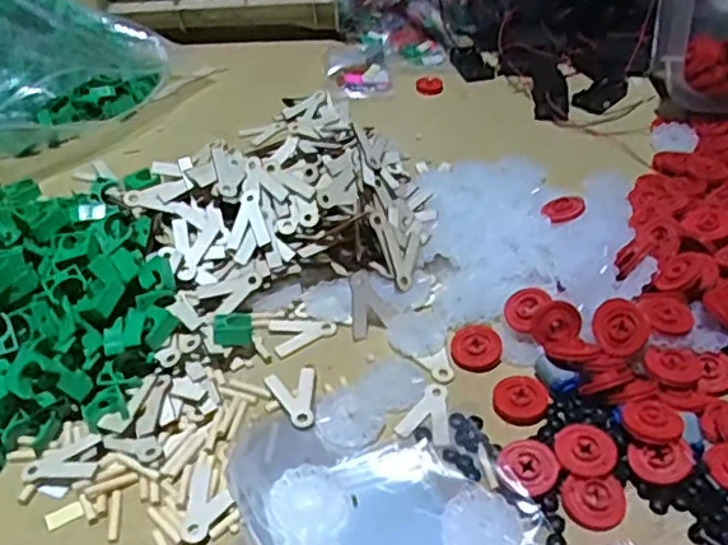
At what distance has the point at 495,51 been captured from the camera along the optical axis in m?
0.777

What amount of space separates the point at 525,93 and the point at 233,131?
295mm

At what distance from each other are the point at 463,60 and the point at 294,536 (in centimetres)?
56.5

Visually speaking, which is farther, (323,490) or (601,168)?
(601,168)

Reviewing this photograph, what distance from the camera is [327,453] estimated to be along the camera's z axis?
41.4 centimetres

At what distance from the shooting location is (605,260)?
1.606 feet

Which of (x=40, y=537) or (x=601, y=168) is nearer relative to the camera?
(x=40, y=537)

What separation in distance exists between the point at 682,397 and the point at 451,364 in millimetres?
136

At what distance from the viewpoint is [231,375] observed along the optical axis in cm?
46.3

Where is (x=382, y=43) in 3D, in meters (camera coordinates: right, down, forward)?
(0.021, -0.256, 0.814)

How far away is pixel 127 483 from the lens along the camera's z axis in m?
0.402

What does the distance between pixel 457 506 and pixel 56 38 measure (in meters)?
0.602

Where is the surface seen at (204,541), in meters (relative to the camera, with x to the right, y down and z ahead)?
(-0.083, 0.139, 0.375)

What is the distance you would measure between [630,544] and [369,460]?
14.2 cm

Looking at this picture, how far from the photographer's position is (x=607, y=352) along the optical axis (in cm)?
44.2

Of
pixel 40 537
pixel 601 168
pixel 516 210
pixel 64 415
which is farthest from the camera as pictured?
pixel 601 168

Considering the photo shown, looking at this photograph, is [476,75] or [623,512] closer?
[623,512]

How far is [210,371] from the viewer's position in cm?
46.1

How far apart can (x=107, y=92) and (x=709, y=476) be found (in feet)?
2.037

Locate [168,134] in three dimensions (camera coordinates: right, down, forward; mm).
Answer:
(-187, -132, 695)

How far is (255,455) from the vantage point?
410mm

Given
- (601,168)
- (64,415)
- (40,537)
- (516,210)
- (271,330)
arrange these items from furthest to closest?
(601,168) > (516,210) > (271,330) > (64,415) > (40,537)

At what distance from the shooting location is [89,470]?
39.8 cm
